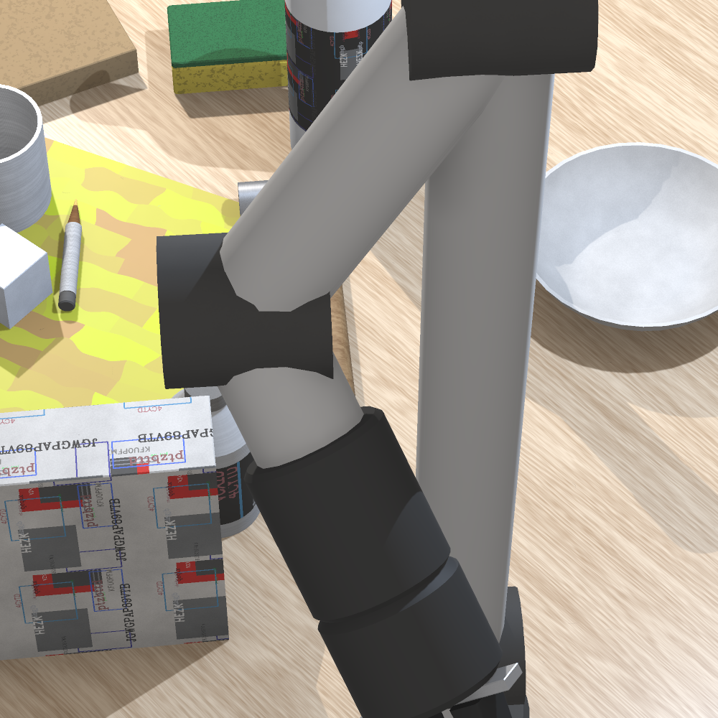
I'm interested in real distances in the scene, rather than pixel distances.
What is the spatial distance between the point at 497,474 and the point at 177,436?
0.299 m

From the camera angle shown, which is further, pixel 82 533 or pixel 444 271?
pixel 82 533

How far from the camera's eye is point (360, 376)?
6.927ft

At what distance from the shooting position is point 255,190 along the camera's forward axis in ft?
7.176

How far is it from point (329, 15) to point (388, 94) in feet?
2.659

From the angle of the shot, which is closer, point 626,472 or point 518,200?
point 518,200

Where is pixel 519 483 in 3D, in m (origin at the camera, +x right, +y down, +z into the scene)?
(0.109, 0.084, 2.051)

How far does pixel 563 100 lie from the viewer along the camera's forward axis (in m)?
2.278

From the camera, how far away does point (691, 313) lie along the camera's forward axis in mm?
2126

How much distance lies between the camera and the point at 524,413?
2.089m

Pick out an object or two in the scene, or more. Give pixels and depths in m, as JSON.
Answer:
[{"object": "cube", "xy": [21, 276], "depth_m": 2.117}, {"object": "bowl", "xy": [632, 235], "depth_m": 2.186}]

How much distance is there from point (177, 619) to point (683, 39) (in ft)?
2.178

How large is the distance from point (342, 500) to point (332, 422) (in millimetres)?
37

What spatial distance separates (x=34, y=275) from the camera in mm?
2130

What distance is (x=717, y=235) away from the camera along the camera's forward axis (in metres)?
2.172

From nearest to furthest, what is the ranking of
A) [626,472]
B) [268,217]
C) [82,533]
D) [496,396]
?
[268,217] < [496,396] < [82,533] < [626,472]

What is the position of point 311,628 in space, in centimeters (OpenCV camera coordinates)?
(-3.1, 17.6, 197.8)

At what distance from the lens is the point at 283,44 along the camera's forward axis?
226.9 centimetres
